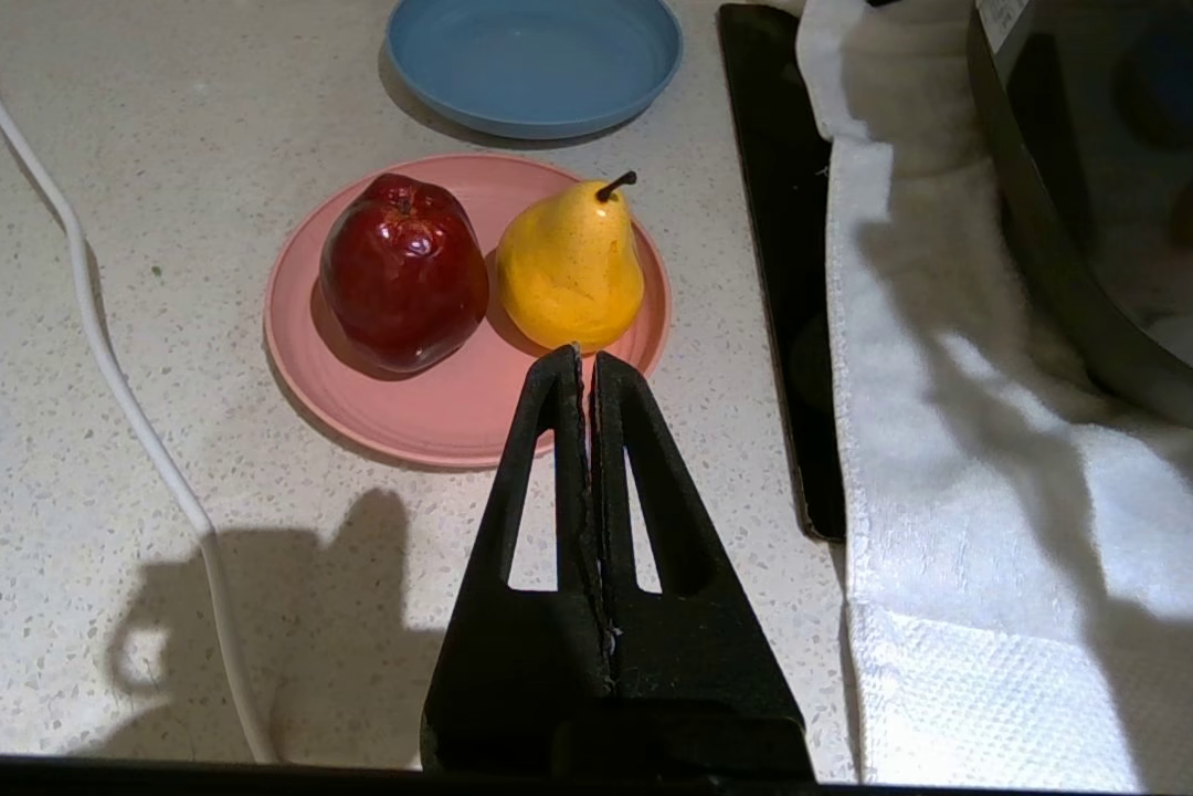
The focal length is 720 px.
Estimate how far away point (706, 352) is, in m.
0.37
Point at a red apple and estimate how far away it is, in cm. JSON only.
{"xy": [403, 283], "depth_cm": 29.2}
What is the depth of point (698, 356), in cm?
37.3
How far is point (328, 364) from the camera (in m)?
0.35
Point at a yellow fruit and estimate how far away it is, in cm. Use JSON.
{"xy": [566, 255], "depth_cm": 30.9}
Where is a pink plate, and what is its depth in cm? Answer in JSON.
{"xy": [433, 418], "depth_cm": 33.8}
